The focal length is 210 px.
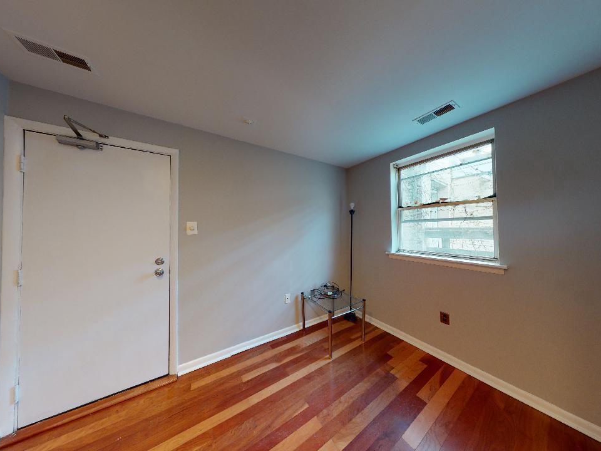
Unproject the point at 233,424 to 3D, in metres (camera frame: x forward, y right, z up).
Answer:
(1.36, -0.45, -1.33)

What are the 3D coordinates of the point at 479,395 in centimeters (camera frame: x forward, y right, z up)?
(164, 138, -131)

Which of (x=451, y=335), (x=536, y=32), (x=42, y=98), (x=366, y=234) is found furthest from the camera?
(x=366, y=234)

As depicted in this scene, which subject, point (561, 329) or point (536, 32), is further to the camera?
point (561, 329)

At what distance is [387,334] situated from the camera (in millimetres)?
2453

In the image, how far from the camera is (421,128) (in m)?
1.98

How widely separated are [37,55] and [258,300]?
236cm

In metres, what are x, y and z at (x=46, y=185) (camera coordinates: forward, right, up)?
(1.34, -1.75, 0.27)

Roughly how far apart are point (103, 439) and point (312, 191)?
8.78ft

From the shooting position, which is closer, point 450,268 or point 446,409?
point 446,409

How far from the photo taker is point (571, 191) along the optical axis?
4.65 feet

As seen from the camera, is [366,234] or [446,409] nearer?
[446,409]

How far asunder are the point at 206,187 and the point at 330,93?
52.8 inches

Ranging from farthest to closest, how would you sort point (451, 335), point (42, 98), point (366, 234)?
1. point (366, 234)
2. point (451, 335)
3. point (42, 98)

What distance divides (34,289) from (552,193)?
11.8 ft

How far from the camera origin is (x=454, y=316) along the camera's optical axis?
1.96 m

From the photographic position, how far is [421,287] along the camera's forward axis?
86.6 inches

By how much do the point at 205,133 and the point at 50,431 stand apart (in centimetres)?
241

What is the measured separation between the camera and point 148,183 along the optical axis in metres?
1.67

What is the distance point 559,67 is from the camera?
1.30 metres

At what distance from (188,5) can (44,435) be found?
8.53ft

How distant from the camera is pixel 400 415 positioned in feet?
4.81

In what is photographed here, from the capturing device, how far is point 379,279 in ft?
8.58
